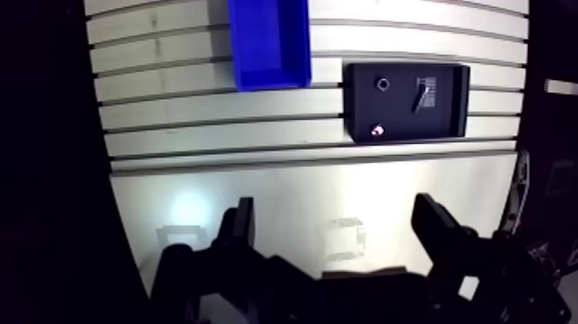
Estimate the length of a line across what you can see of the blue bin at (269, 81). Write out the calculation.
Physical span ≈ 10.3 cm
Opposite edges: (231, 46), (310, 41)
Span in the image = √((310 − 231)² + (46 − 41)²) = 79 px
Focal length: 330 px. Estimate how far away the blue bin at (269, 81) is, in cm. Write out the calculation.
Depth = focal length × physical span / span in the image = 330 × 10.3 / 79 = 43.0 cm
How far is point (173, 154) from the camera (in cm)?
54.3
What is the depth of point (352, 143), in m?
0.548
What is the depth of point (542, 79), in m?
1.422
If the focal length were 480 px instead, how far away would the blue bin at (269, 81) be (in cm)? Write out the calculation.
Depth = focal length × physical span / span in the image = 480 × 10.3 / 79 = 62.6 cm
